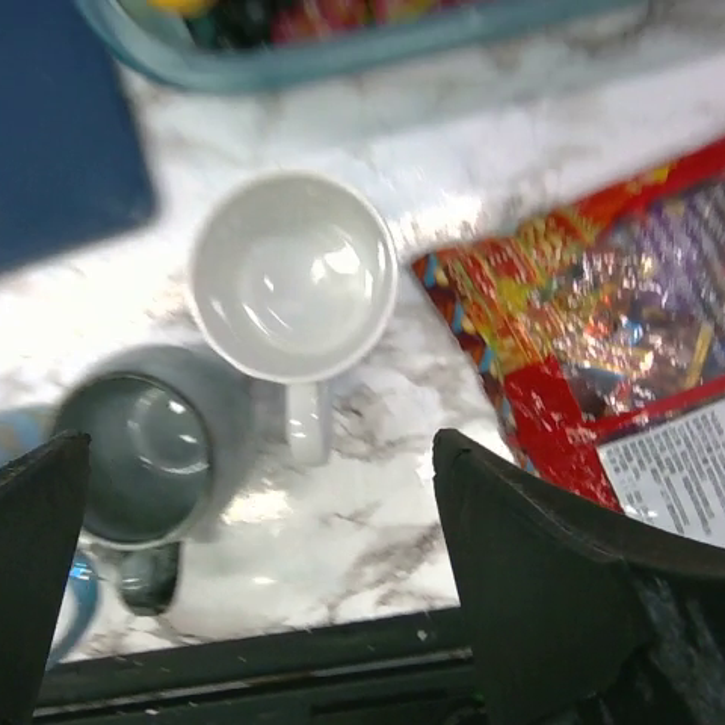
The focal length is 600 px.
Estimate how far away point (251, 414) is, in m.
0.323
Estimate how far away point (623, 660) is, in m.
0.065
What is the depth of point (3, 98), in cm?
33.9
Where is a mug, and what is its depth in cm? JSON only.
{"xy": [295, 257], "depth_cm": 26.4}
